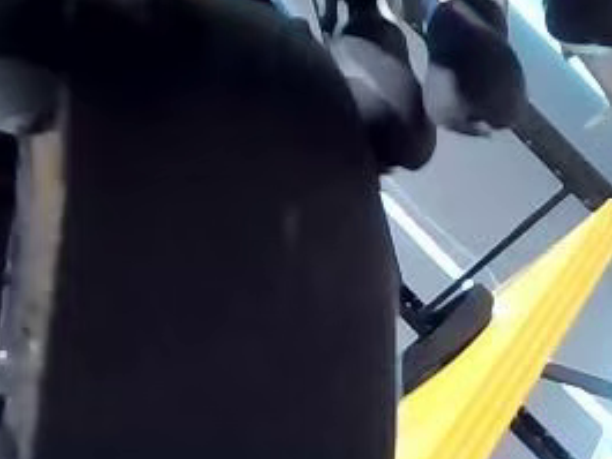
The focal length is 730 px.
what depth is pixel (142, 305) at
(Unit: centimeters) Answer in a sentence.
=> It's 7.8 centimeters away.
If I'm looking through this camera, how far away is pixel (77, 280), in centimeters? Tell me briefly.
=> Estimated at 7.5 centimeters.
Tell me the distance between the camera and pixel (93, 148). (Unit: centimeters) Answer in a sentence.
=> That's 7.3 centimeters.
